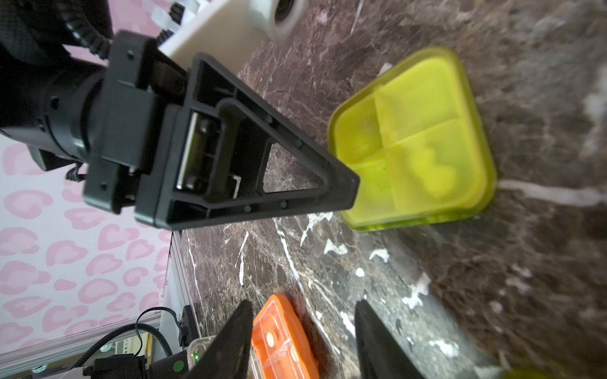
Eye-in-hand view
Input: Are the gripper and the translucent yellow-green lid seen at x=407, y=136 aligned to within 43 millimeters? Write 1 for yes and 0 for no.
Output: 0
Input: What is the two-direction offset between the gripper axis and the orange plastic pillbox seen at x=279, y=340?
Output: 1.9 centimeters to the left / 9.4 centimeters down
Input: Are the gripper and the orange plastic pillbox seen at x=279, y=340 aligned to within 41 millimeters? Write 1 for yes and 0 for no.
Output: 0
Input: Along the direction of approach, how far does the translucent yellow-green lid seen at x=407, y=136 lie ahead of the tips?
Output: 3.6 centimeters
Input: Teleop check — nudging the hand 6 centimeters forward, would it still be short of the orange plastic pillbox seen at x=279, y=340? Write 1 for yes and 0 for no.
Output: 0
